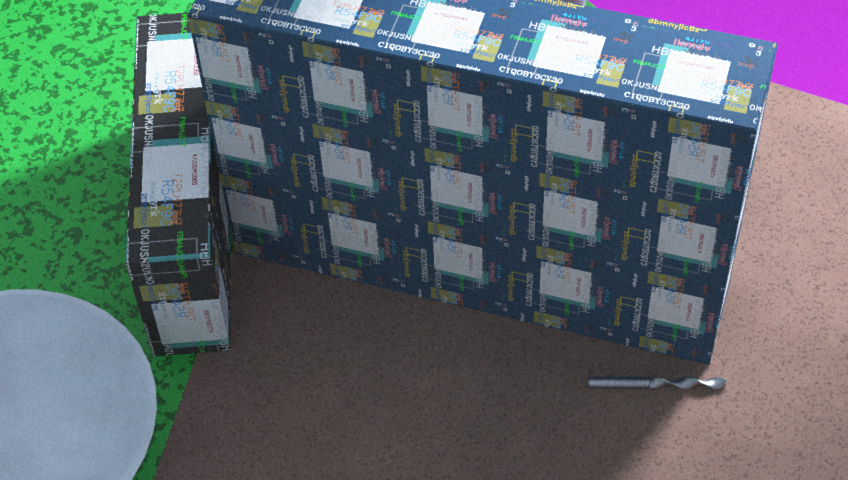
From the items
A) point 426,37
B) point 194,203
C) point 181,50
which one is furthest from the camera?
point 181,50

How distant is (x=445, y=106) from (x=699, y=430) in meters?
0.222

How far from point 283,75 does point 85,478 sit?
0.231 meters

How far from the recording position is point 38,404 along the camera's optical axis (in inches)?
34.12

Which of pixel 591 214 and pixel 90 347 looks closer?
pixel 591 214

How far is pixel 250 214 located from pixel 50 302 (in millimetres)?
116

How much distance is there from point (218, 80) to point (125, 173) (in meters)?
0.177

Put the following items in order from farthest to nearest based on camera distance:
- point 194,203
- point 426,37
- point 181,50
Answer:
point 181,50
point 194,203
point 426,37

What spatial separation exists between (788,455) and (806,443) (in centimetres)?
1.2

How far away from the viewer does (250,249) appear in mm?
920

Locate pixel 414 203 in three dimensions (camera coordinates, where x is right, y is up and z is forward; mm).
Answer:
(-5, 19, 841)

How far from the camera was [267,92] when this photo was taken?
31.73 inches

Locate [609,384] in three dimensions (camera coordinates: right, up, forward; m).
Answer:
(0.097, -0.076, 0.863)

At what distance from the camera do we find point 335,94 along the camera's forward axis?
31.16 inches

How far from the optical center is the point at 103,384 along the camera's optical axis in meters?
0.859

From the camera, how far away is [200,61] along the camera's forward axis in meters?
0.803

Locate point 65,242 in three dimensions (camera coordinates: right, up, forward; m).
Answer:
(-0.204, -0.001, 0.937)

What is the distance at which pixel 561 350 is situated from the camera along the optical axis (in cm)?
88.3

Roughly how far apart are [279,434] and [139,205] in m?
0.139

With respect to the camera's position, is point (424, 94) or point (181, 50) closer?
point (424, 94)

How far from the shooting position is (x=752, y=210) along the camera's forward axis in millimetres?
937

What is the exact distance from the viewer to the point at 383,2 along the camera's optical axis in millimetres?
778

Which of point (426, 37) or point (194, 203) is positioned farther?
point (194, 203)
